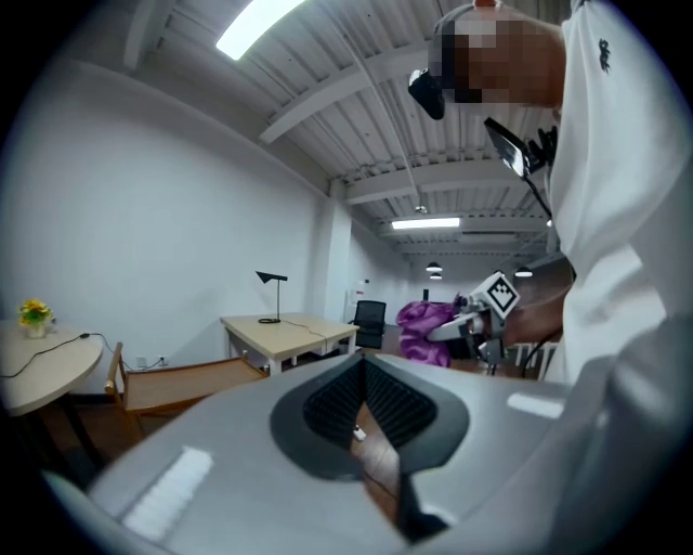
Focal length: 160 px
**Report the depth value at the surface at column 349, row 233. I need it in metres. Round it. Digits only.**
2.3

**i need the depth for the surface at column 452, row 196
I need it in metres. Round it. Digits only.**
2.1

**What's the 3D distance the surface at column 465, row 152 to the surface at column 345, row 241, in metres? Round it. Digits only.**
1.8

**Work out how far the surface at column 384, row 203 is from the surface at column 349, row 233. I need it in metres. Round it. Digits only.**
0.9

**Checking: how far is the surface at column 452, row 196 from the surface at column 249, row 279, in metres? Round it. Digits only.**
2.9

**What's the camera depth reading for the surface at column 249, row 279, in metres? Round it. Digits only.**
1.4

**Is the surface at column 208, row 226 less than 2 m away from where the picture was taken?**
Yes.

